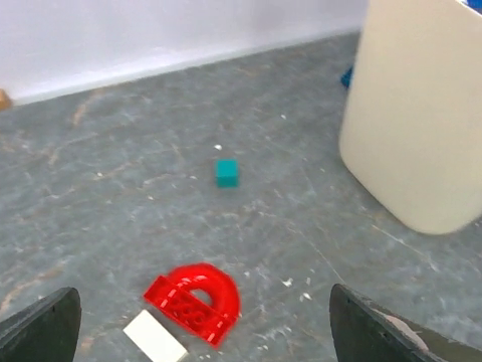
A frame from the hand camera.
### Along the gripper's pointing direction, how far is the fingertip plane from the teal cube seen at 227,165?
32.3 cm

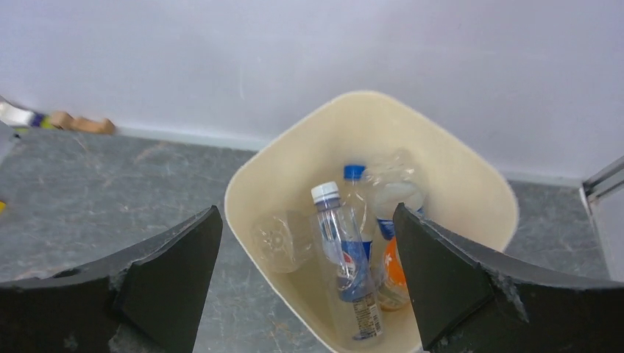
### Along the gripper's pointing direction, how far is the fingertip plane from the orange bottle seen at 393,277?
4.7 cm

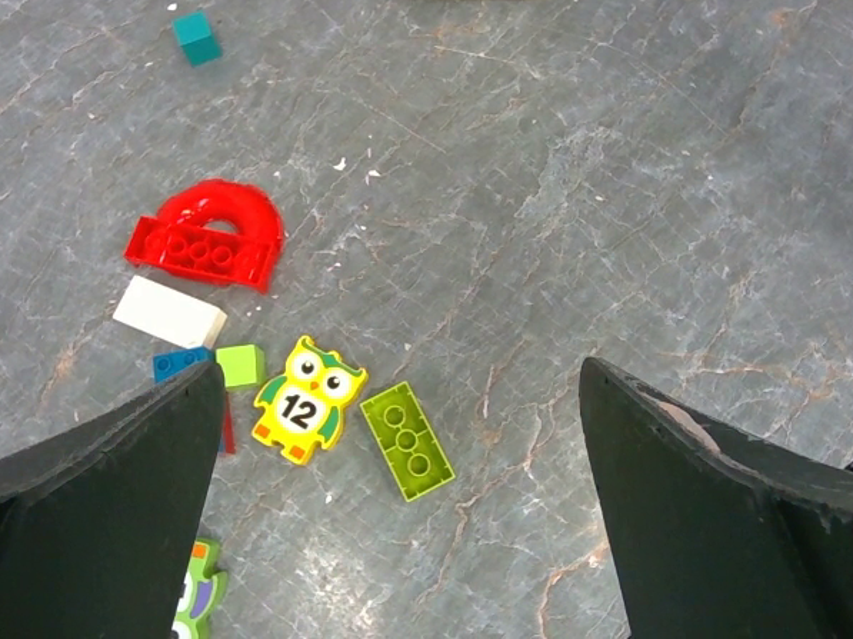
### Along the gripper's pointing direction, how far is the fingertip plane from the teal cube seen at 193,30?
36.1 cm

